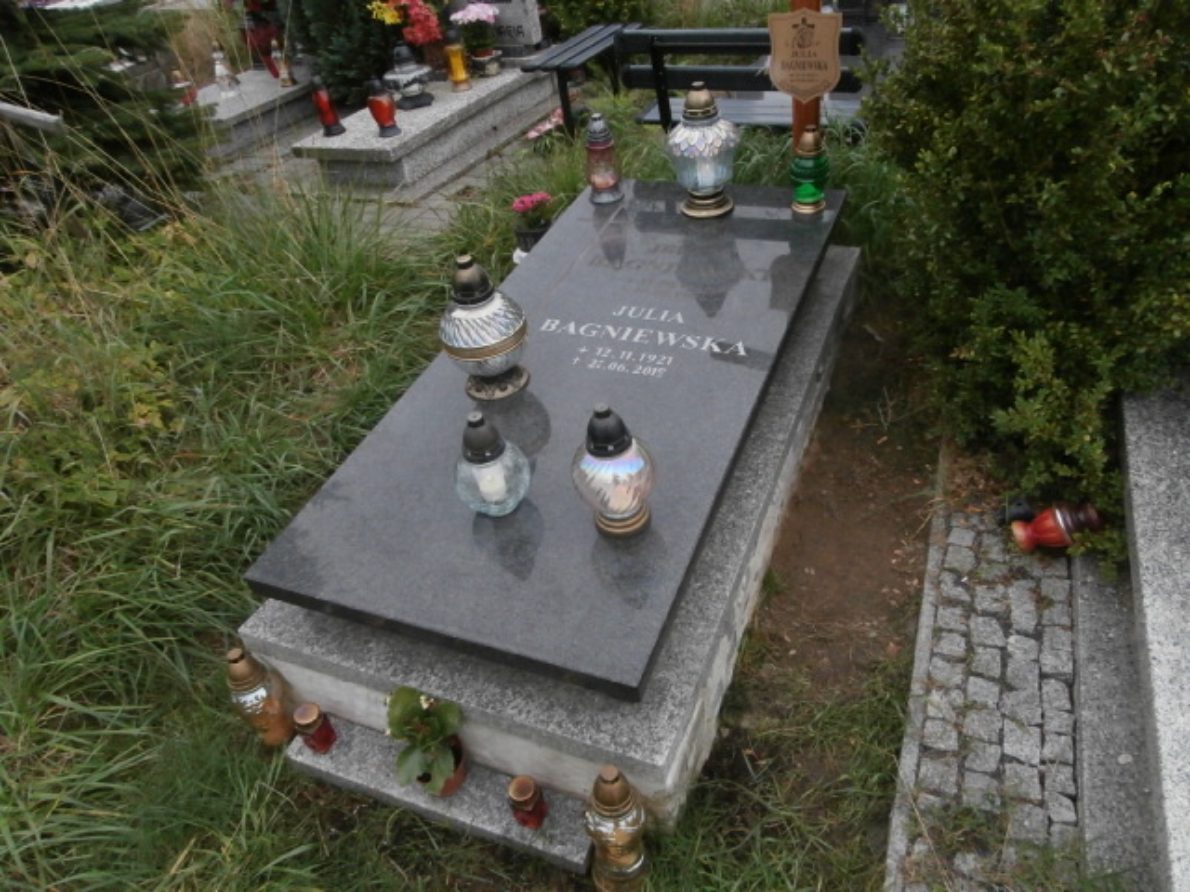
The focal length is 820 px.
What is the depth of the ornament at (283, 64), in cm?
480.1
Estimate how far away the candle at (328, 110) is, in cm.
422.7
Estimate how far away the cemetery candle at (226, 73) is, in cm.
533.2
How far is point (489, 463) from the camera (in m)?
1.603
